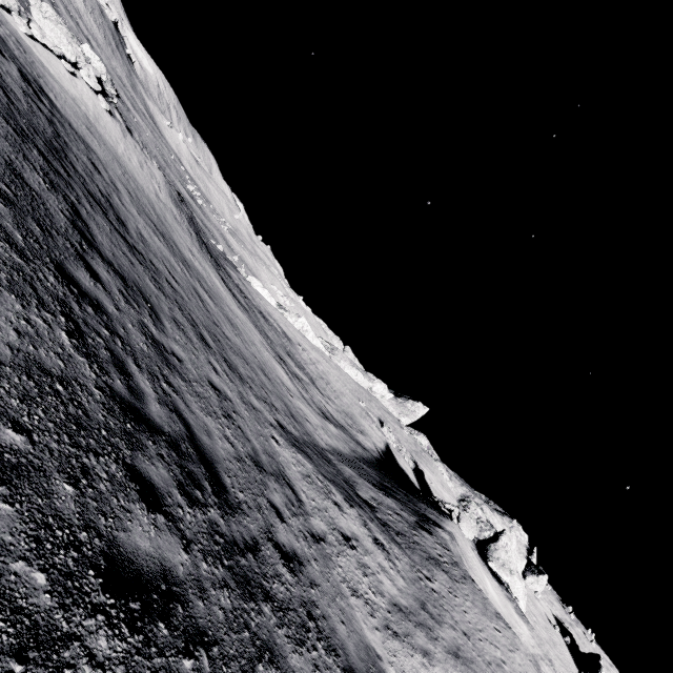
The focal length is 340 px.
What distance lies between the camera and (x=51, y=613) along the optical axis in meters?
2.07

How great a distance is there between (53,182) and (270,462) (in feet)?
25.1

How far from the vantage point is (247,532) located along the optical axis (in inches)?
213

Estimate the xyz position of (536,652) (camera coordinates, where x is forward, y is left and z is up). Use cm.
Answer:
(2219, -1321, -2084)

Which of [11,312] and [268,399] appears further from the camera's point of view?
[268,399]

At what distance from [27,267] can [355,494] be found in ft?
41.9

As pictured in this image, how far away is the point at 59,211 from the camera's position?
235 inches

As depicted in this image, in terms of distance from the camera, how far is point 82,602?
7.53 feet

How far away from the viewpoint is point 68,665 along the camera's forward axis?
78.8 inches

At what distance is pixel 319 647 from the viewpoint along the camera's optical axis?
524 cm

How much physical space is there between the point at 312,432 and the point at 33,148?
13398mm

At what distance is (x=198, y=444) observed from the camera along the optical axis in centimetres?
567

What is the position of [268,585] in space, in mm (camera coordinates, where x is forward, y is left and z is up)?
(5004, 1009, -3698)

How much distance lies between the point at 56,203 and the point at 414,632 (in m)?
12.9

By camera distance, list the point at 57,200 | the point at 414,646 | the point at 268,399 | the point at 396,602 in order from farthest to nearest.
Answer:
the point at 268,399 > the point at 396,602 > the point at 414,646 > the point at 57,200

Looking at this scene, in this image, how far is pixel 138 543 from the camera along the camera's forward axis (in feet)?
10.1

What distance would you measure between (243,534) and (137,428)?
243cm

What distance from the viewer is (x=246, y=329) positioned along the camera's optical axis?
1806 cm

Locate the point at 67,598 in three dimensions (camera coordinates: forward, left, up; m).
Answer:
(2.22, 1.77, -1.73)

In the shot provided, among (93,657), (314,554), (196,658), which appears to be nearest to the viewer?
(93,657)

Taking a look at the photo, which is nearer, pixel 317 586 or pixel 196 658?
pixel 196 658

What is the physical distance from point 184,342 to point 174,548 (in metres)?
5.66

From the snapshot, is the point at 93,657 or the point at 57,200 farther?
the point at 57,200
